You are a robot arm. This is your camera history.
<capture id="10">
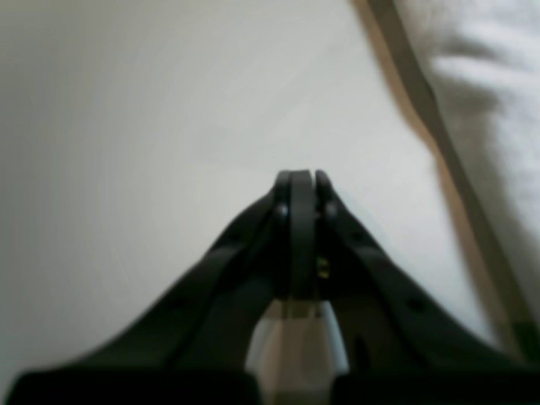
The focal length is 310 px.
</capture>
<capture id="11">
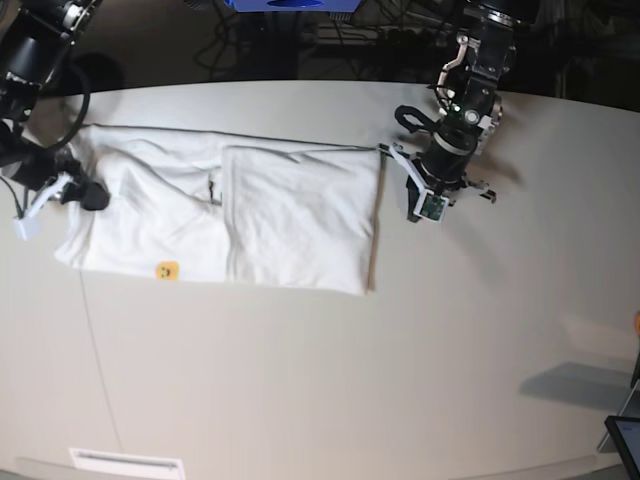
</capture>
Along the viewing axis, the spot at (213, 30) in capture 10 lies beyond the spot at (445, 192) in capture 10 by 1.8 in.
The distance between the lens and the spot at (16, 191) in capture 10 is 6.8 in.
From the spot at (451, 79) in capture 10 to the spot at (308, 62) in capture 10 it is 2.4 in.
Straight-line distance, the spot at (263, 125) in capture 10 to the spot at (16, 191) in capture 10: 5.5 in.
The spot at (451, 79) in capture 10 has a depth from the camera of 4.4 in.
